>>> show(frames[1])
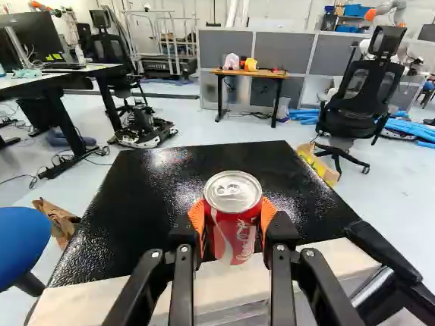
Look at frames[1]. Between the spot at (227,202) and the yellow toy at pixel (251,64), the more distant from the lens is the yellow toy at pixel (251,64).
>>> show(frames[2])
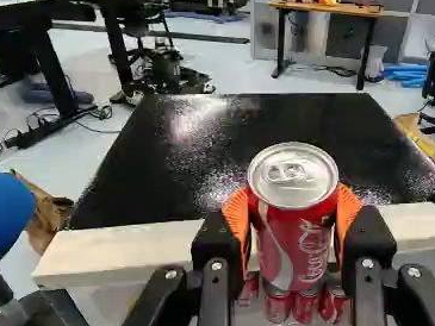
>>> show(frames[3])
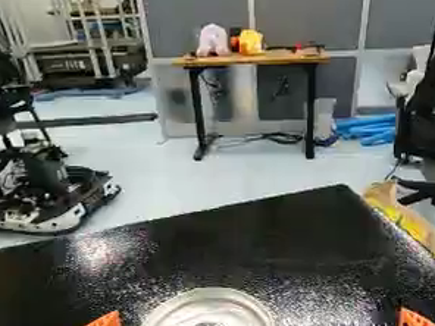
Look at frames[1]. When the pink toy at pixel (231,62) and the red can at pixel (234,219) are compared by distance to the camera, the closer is the red can.
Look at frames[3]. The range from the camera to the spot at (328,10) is 2.77 metres.
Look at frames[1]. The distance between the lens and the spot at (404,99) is 2.60 metres.
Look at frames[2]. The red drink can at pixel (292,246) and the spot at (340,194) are 0.04 metres apart.
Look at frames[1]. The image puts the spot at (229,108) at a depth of 3.14 metres.
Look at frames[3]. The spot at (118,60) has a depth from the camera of 5.40 metres.
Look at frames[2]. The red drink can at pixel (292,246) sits 0.17 metres from the camera.
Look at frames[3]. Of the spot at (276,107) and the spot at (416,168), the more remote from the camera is the spot at (276,107).
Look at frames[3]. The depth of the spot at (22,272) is 0.35 metres.
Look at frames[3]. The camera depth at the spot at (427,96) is 1.60 metres.
